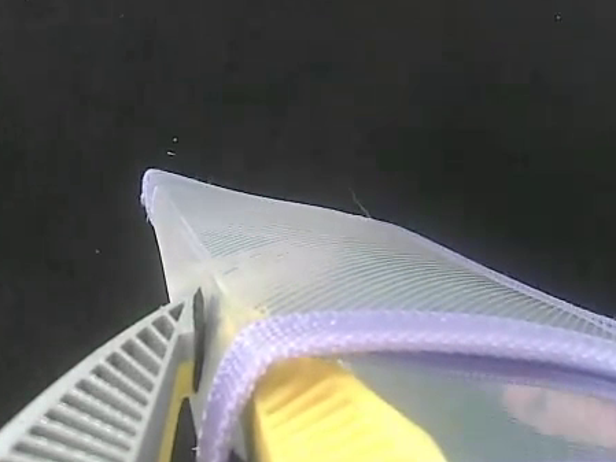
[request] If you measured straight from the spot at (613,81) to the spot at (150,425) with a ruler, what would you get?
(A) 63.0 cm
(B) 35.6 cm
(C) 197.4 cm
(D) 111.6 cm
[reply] (B)
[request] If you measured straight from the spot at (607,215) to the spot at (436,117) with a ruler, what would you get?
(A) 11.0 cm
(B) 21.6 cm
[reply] (A)
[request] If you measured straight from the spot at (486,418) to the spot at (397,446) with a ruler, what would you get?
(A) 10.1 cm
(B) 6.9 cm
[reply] (B)
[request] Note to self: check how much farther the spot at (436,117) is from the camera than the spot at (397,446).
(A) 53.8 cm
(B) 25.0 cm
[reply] (B)
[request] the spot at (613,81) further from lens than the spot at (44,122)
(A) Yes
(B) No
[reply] (A)
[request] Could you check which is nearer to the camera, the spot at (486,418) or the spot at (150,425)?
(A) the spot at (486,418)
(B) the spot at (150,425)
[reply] (B)
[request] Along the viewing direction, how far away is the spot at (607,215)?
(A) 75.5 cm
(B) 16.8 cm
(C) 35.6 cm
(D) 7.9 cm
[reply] (C)
